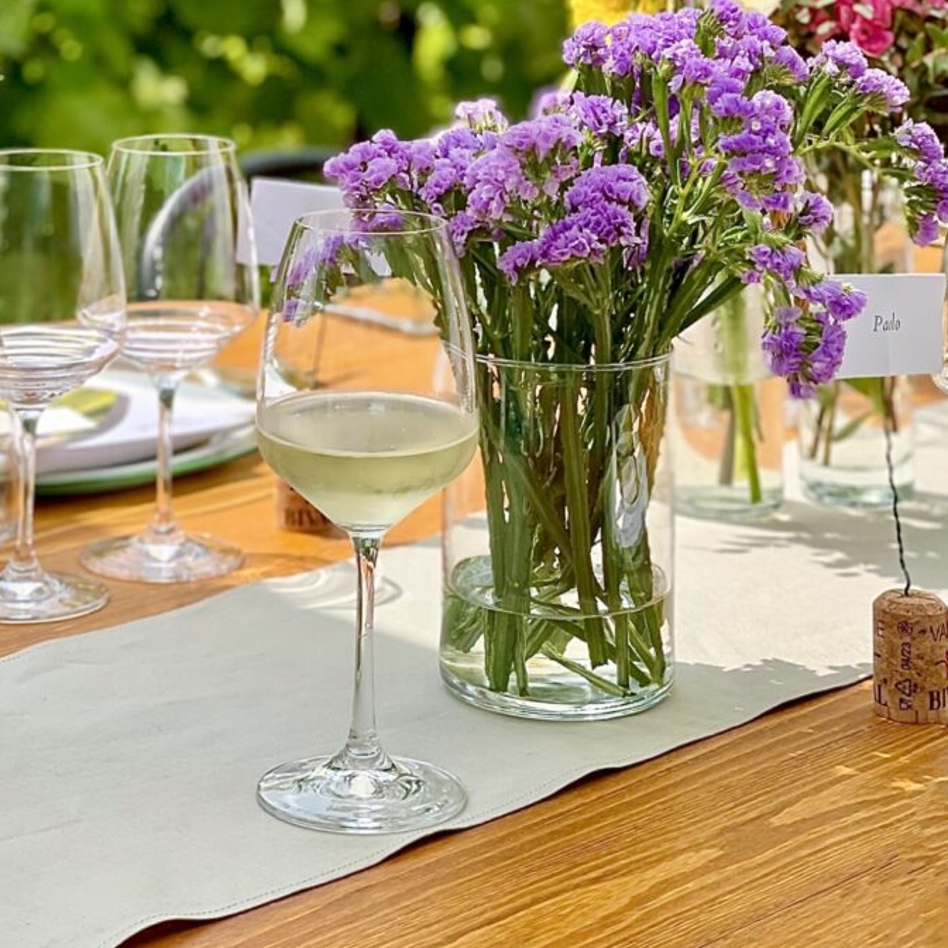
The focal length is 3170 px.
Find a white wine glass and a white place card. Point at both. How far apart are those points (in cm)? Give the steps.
White wine glass: pixel (366, 462), depth ≈ 108.9 cm
White place card: pixel (284, 212), depth ≈ 148.3 cm
Difference in the image plane ≈ 11.5 cm
Depth difference = 148.3 - 108.9 = 39.4 cm
Total distance = sqrt(difference in the image plane^2 + depth difference^2) = sqrt(11.5^2 + 39.4^2) = 41.0 cm
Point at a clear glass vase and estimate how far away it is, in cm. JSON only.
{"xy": [562, 543], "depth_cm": 122.0}
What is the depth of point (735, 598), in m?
1.366
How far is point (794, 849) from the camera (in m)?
1.125
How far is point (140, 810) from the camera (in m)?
1.138
